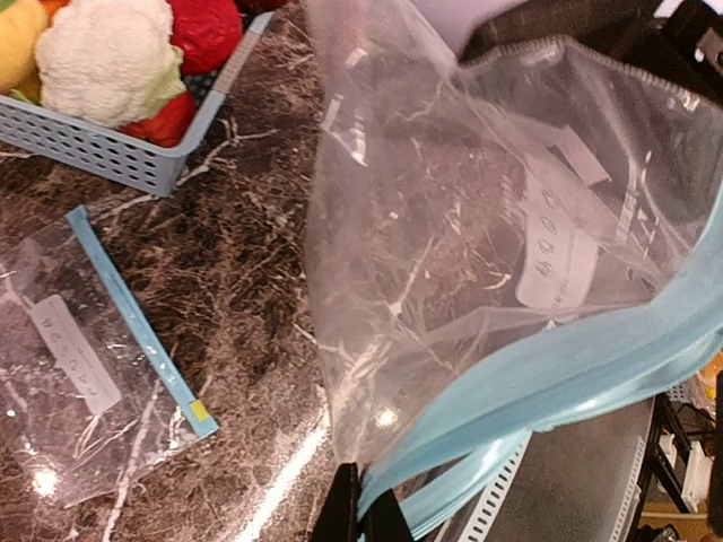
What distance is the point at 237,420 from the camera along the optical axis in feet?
0.889

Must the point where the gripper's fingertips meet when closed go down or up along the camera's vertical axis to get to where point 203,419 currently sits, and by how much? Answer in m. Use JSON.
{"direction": "down", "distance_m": 0.052}

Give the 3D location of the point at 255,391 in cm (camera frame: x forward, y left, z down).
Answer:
(28.4, 7.4, 9.2)

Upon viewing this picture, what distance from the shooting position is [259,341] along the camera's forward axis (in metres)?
0.296

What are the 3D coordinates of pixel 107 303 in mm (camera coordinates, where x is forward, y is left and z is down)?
(248, 180, 23)

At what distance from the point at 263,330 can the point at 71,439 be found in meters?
0.175

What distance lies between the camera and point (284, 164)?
13.75 inches

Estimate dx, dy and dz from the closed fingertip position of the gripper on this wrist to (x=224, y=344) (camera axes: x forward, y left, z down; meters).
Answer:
(0.190, 0.100, 0.001)

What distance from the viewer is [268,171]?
13.38 inches

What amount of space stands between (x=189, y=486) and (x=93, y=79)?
281mm

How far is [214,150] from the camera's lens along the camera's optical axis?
1.049ft

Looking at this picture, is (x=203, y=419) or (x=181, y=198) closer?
(x=203, y=419)

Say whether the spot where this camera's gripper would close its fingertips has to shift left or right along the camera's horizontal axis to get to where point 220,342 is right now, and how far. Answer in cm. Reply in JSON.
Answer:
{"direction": "left", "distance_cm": 10.2}

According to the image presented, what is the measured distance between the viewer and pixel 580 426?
1.482 feet

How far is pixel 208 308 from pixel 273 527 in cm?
18.2

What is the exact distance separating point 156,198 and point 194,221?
3.9 centimetres

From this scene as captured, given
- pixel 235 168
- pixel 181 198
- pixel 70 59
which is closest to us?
pixel 70 59

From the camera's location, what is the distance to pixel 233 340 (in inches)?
11.30

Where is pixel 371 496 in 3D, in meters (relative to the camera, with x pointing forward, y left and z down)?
(0.074, -0.004, 0.048)

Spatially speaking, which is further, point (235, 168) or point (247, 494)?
point (235, 168)

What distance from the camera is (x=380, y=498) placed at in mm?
72

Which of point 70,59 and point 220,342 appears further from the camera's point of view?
point 220,342

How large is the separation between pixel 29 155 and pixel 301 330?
283 millimetres

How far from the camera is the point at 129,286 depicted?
260 millimetres

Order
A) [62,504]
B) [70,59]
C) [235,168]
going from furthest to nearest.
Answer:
[235,168], [62,504], [70,59]

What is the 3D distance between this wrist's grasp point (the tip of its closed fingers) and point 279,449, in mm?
213

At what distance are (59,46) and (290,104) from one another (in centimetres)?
24.7
